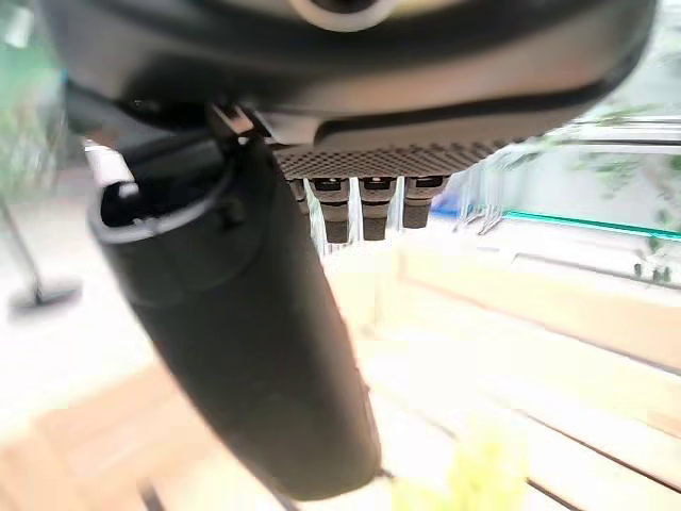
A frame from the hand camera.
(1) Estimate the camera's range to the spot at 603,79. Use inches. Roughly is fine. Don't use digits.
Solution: two inches
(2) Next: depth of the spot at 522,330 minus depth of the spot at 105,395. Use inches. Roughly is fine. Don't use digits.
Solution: four inches
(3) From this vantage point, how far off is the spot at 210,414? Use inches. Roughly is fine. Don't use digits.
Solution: three inches
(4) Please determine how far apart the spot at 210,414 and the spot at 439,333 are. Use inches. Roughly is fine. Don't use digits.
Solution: fourteen inches
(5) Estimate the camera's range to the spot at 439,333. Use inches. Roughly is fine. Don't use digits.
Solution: sixteen inches
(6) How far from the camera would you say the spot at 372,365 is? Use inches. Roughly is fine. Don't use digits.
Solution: sixteen inches
